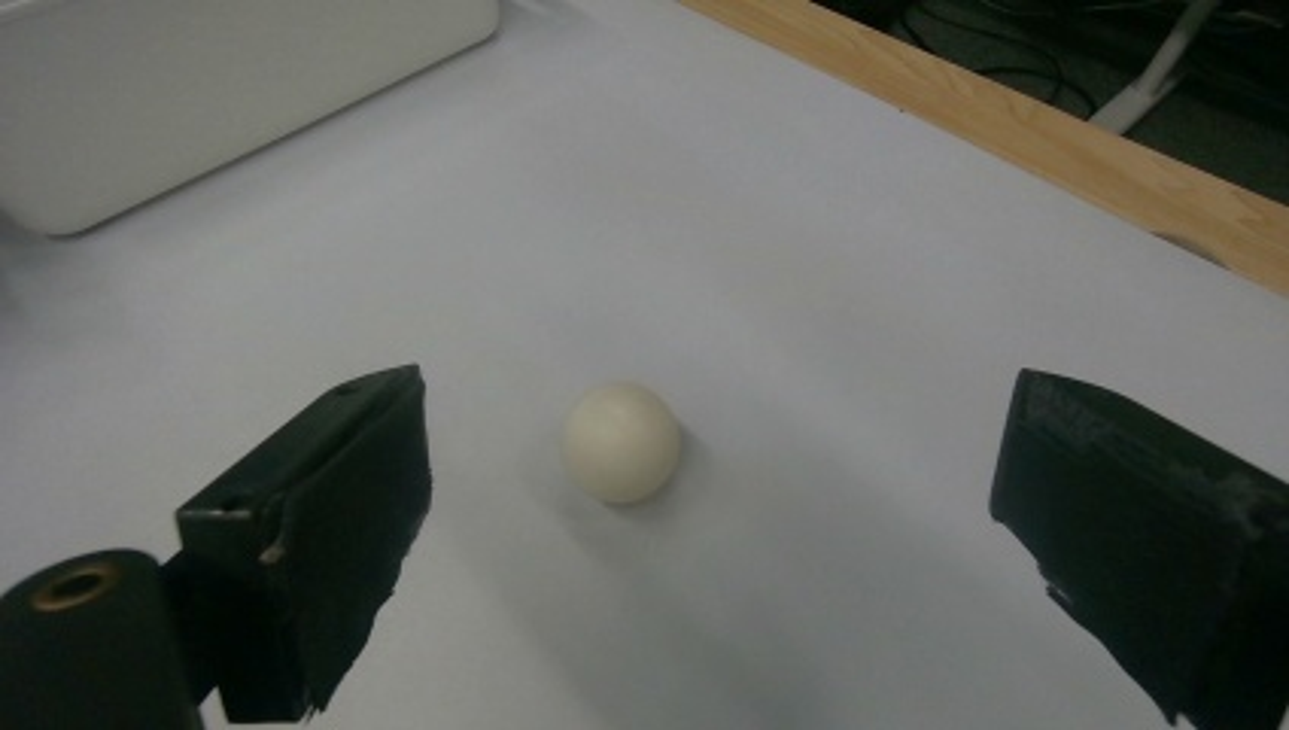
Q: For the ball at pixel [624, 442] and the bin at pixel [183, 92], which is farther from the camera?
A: the bin
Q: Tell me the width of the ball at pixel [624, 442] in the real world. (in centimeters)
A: 4.0 centimeters
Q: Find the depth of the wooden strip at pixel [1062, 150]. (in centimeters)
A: 37.0 centimeters
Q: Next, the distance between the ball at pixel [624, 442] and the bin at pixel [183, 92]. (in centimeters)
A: 26.0 centimeters
